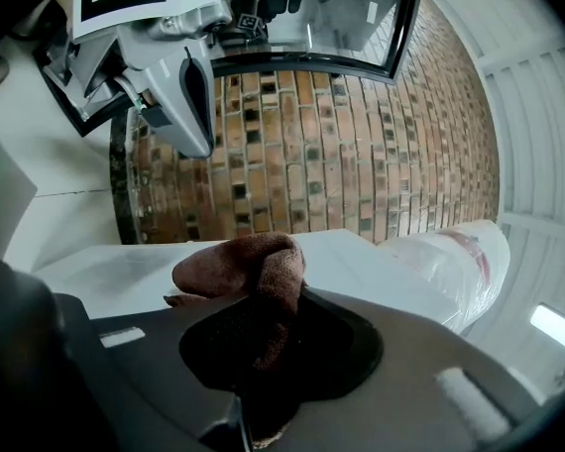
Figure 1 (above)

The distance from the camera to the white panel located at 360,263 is 189 mm.
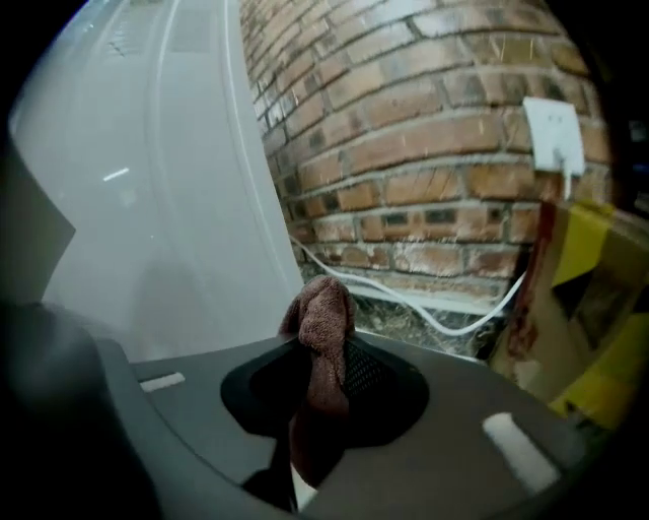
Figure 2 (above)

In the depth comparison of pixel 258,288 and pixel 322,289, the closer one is pixel 322,289.
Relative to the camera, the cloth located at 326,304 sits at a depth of 93 mm.
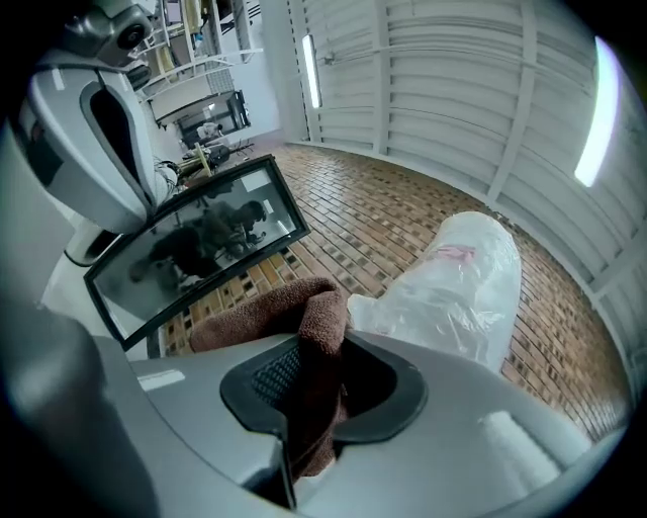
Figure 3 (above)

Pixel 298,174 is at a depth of 1481 mm.
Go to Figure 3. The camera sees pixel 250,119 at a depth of 2698 mm.
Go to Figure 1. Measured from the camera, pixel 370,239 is 513 mm away.
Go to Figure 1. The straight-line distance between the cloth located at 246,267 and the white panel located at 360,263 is 154 mm.
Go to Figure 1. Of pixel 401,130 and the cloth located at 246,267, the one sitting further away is pixel 401,130.
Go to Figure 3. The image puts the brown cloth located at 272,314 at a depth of 105 mm.
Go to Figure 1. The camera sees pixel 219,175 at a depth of 439 mm.
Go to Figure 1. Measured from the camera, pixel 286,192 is 462 mm away.
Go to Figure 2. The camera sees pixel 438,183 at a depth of 176 mm.
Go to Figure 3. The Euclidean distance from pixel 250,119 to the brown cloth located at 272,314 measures 4501 mm.
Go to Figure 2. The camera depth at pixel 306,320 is 87 mm.
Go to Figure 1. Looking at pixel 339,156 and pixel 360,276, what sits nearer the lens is pixel 360,276.
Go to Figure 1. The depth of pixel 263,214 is 476 mm.
